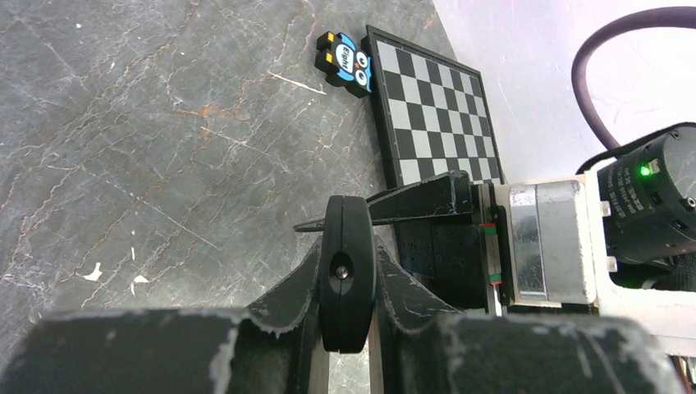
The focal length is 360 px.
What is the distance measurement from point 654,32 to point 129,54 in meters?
0.646

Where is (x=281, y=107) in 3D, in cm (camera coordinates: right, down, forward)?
(-6.6, -8.4, 32.6)

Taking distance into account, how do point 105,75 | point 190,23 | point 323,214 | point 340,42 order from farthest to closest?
point 340,42 > point 323,214 > point 190,23 > point 105,75

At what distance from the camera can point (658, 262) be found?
205 mm

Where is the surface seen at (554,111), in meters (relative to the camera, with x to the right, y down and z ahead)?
(0.352, -0.152, 0.617)

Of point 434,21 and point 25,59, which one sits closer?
point 25,59

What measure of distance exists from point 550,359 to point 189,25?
0.318 metres

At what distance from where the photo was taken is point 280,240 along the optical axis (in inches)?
11.93

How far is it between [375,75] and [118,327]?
1.315 feet

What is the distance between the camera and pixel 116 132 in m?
0.227

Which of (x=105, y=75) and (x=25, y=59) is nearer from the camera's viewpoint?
(x=25, y=59)

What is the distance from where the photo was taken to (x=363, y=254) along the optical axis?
4.12 inches

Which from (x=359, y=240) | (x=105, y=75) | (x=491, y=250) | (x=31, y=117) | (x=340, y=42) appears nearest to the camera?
(x=359, y=240)

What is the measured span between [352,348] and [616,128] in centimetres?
66.6

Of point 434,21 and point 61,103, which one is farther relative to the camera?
point 434,21

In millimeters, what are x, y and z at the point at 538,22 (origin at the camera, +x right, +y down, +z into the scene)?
(294, -279, 558)

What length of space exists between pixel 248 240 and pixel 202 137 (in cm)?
8.7

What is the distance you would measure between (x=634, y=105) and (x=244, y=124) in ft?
1.961

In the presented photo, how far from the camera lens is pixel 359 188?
384 millimetres

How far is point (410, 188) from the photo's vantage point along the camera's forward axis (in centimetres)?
19.5

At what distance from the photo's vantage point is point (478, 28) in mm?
605

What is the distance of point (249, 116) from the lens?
0.300 meters

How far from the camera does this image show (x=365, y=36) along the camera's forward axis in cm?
41.2
